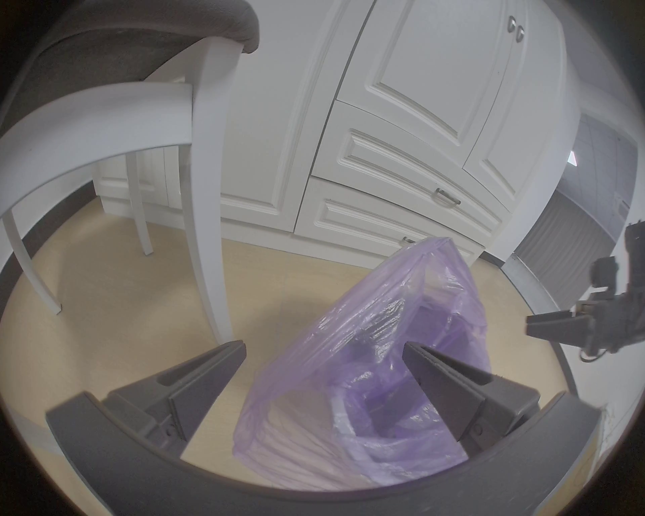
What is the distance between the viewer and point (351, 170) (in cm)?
39.4

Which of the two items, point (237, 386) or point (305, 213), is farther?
point (305, 213)

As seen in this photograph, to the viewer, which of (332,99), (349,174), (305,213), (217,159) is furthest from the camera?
(305,213)

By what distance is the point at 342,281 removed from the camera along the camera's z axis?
55.0 cm

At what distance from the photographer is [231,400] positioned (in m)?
0.23

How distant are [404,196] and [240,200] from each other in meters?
0.45

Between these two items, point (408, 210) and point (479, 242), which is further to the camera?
point (479, 242)

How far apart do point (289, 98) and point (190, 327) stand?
52.1 cm

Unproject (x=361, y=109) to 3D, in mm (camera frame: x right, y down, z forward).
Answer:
(87, -328, 303)

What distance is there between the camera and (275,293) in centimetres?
43.6

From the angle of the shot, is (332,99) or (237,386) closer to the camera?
(237,386)

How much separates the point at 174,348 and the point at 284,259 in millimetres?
378

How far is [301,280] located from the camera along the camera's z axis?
1.636 feet

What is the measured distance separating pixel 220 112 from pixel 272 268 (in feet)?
1.45

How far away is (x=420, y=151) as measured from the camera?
1.172 ft

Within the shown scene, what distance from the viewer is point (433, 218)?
48.9cm

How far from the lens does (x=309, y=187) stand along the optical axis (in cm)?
42.3

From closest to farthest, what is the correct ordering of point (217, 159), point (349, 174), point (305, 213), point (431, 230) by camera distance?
point (217, 159) → point (349, 174) → point (305, 213) → point (431, 230)

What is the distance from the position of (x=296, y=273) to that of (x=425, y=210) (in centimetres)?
43.8

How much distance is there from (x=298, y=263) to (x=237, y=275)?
7.53 inches

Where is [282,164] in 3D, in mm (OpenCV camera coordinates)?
(-95, -226, 380)

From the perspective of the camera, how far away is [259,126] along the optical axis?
316 mm

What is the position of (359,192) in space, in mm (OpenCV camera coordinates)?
(97, -174, 437)
